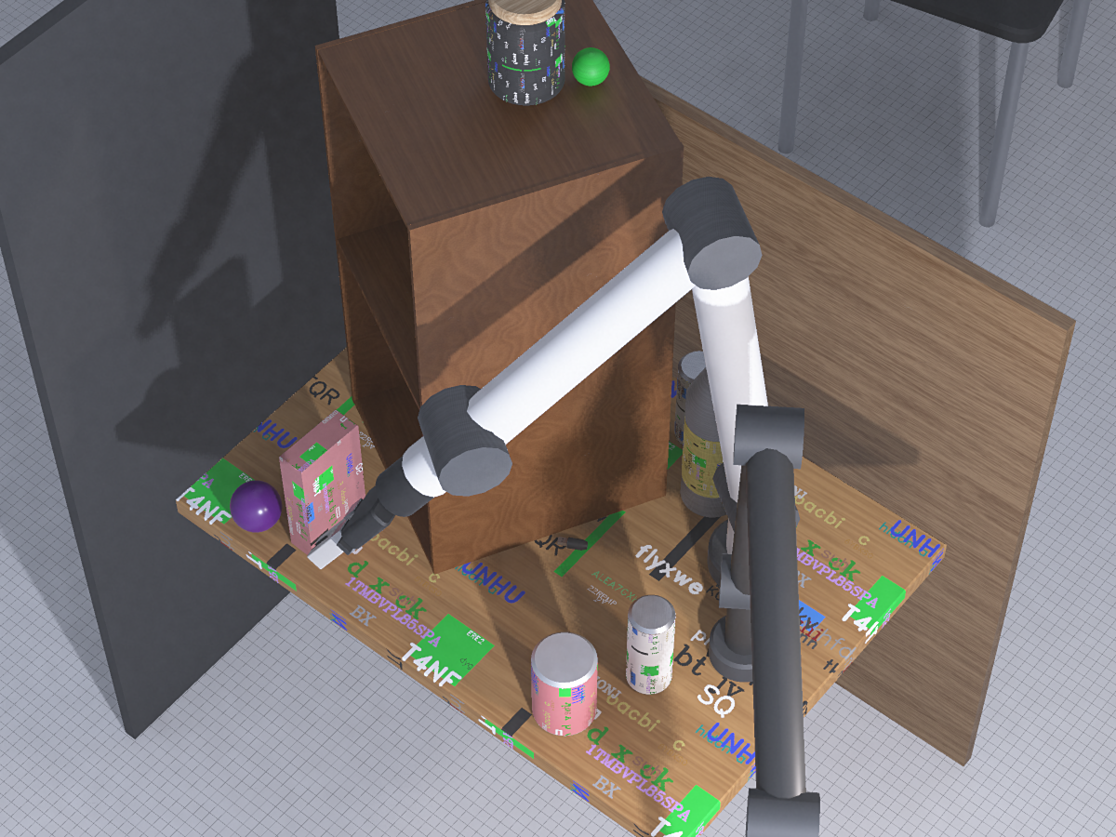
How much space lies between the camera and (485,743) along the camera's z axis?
381.2 centimetres

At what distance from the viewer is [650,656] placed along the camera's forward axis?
9.520 feet

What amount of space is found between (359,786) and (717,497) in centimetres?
94.0

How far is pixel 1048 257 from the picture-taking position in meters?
4.400

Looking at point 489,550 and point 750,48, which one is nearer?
point 489,550

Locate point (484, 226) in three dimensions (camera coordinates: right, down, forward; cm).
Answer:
(-7.5, -19.6, 263.6)

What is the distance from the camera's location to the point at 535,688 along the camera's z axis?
2889 mm

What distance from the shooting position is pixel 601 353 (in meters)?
2.593

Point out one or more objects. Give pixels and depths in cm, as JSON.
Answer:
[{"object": "ball", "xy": [591, 66], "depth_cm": 269.1}]

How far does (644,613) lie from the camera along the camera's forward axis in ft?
9.445

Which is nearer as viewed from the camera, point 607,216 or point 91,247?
point 607,216

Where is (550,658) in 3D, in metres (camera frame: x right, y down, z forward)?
(-0.009, 0.267, 2.870)

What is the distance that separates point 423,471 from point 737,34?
7.463ft

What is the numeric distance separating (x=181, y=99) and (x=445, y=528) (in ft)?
1.982

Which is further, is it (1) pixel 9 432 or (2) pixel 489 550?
(1) pixel 9 432

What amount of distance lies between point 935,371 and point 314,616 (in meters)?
1.173

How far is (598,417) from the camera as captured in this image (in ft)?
9.732

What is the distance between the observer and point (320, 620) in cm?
394.7
